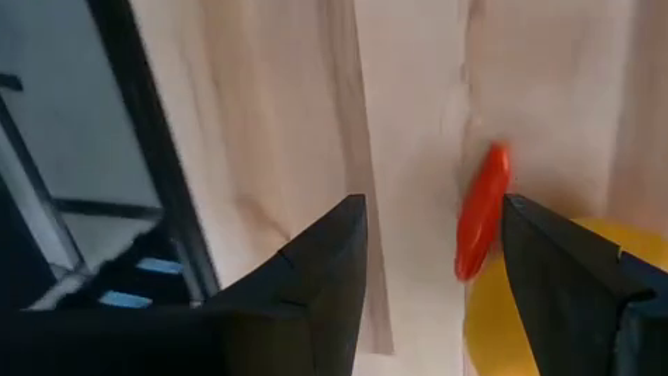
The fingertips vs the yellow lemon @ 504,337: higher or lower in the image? higher
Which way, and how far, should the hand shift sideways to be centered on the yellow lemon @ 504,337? right by 0.024 m
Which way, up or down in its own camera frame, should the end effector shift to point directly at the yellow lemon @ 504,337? down
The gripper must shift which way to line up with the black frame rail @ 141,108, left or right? left
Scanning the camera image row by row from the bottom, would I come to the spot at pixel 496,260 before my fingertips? yes
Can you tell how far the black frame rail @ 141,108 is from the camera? around 0.203 m
